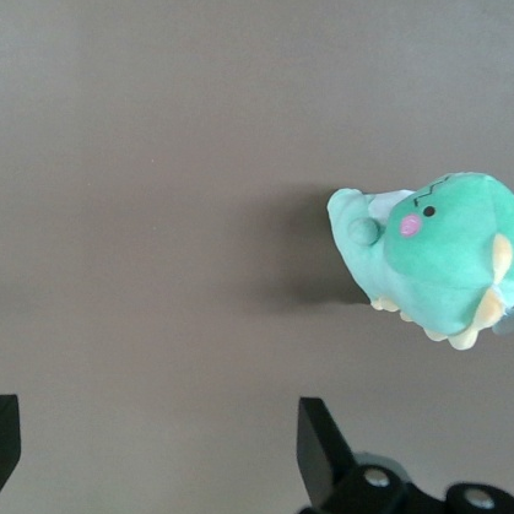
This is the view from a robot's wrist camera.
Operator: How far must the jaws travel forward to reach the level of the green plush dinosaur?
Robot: 6.7 inches forward.
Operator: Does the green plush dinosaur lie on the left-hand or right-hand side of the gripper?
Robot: From what I can see, right.
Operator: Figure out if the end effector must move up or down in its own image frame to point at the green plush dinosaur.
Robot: Up in the wrist-cam view.
